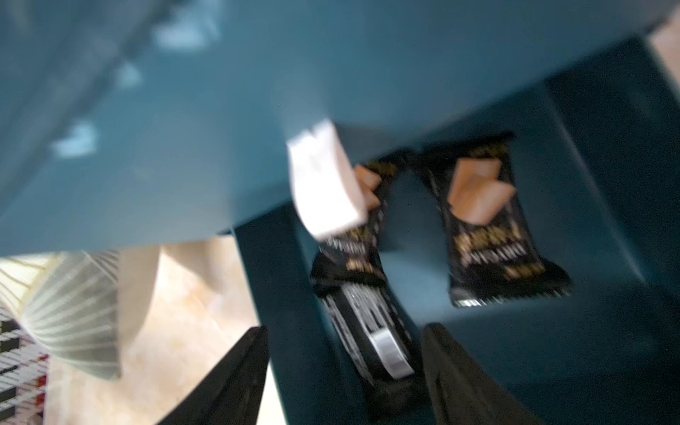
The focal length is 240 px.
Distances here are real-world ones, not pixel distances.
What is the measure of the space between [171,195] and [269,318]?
0.091 meters

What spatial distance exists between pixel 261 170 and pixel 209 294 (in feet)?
0.729

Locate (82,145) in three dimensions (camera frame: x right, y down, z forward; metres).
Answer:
(-0.046, -0.011, 0.042)

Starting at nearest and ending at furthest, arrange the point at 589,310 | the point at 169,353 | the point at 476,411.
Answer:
the point at 476,411, the point at 589,310, the point at 169,353

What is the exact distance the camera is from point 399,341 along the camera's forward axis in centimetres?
14.4

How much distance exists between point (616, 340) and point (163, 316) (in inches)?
14.75

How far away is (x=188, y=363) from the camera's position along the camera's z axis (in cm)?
25.0

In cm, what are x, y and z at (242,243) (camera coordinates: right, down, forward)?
(-5.8, 1.8, 13.8)

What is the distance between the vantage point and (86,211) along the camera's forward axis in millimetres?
62

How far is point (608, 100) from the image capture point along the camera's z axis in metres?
0.092

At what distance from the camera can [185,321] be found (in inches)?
10.01

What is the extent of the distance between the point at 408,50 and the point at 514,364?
16.3cm

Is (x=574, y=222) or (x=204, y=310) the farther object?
(x=204, y=310)

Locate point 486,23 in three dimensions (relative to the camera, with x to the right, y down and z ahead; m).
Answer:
(0.027, -0.032, 0.044)

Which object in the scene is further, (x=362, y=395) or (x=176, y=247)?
(x=176, y=247)

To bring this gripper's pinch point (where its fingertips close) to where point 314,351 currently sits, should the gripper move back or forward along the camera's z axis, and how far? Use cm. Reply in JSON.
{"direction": "forward", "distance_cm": 6.0}

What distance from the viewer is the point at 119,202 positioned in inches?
2.47

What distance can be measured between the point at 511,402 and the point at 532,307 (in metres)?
0.094

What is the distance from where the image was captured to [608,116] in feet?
0.310

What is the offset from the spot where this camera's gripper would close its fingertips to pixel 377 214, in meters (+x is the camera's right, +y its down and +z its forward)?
(0.022, -0.048, 0.052)

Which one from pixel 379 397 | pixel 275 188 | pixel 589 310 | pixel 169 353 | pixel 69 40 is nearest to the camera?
pixel 69 40

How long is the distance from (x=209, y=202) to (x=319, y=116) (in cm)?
5.0

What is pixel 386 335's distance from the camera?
14.6 centimetres

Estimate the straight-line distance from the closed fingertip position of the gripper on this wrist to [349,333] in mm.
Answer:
68

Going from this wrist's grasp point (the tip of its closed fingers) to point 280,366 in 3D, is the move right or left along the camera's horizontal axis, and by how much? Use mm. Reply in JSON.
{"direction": "left", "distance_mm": 34}

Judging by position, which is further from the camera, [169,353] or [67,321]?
[169,353]

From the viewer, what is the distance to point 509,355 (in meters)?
0.134
